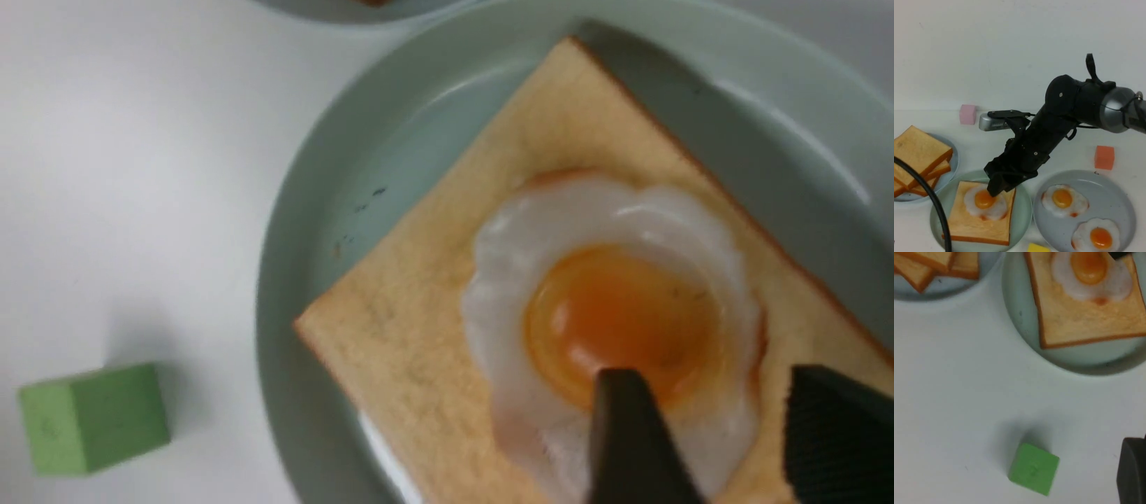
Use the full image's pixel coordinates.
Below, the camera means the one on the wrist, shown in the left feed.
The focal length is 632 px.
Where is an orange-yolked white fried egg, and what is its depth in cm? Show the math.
Location: (614, 322)
Opposite edges: (467, 339), (760, 330)
Size in the image = sqrt((760 - 467)^2 + (339 - 330)^2) = 293 px
Actual size ≈ 6.9 cm
Depth = focal length * actual size / size in the image = 632 * 6.9 / 293 = 14.9 cm
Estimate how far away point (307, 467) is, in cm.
20.0
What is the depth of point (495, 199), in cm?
15.9
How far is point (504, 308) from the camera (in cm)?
16.1
